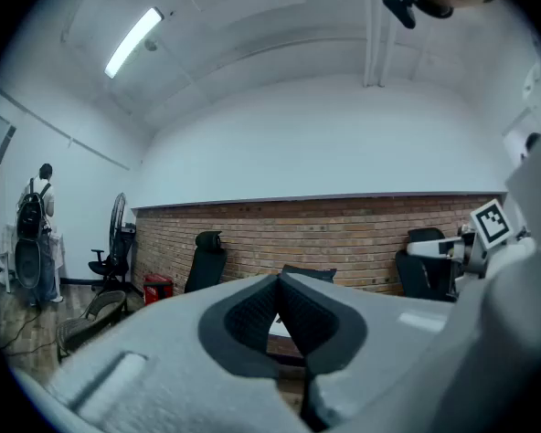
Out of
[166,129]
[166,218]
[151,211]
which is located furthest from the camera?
[166,129]

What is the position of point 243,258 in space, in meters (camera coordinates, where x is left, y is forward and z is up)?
(0.232, 1.159, -0.358)

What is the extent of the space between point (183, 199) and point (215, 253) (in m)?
0.757

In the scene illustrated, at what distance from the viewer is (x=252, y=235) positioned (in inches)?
46.30

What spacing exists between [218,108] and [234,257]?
1.900m

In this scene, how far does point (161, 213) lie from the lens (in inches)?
65.44

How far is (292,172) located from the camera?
3.337 ft

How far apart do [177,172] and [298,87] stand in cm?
176.9

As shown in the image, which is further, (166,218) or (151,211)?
(151,211)

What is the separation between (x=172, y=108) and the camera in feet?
5.344

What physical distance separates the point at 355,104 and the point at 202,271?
2058mm

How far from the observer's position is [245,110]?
4.375 ft

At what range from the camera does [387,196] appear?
88.1cm

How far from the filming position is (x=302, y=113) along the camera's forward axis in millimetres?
1100

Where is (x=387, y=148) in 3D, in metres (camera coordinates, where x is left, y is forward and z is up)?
(-0.927, 0.814, 0.536)

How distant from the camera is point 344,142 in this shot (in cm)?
93.1

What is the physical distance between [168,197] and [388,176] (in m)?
2.186

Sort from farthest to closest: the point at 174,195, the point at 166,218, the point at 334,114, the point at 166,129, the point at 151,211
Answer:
the point at 166,129 > the point at 151,211 > the point at 166,218 > the point at 174,195 > the point at 334,114

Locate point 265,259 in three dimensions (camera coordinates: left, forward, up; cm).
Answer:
(4.2, 109.9, -35.3)

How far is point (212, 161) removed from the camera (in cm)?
131.2

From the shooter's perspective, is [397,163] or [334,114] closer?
[397,163]

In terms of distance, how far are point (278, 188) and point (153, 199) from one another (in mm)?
1726

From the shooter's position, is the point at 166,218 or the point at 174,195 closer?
the point at 174,195
